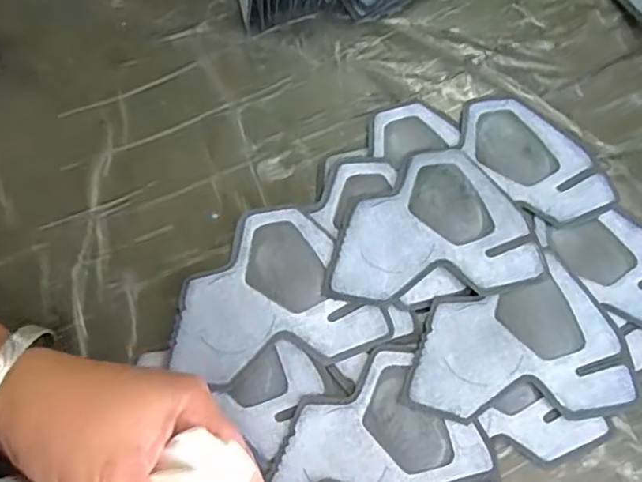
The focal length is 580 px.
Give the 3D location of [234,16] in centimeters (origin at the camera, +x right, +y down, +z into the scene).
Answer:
(-6.1, -15.9, 42.1)

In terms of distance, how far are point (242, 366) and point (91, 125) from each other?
0.630ft

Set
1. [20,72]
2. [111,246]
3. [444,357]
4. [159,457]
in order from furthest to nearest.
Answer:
[20,72] > [111,246] > [444,357] > [159,457]

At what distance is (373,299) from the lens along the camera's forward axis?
341 millimetres

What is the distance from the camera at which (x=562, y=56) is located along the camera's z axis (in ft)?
1.308

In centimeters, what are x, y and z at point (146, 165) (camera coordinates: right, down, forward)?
(-11.2, -4.9, 38.6)

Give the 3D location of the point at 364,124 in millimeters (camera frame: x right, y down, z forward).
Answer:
(29, -78, 390)

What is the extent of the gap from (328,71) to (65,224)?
197mm

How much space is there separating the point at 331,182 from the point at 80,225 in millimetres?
159

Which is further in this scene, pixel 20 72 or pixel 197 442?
pixel 20 72

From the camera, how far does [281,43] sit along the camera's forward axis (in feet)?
1.358

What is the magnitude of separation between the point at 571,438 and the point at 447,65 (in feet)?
0.820

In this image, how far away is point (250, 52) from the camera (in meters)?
0.413

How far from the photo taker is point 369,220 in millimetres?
355

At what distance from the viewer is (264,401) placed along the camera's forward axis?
333mm

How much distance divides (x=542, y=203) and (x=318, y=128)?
15.4 cm

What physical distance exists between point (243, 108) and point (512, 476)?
0.283 meters

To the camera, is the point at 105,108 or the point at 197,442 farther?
the point at 105,108

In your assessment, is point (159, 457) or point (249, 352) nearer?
point (159, 457)

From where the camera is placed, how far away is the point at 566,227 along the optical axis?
13.87 inches

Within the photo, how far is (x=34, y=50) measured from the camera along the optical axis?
0.417m

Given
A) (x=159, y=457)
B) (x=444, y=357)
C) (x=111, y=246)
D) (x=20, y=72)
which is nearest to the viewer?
(x=159, y=457)

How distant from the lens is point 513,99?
15.19 inches
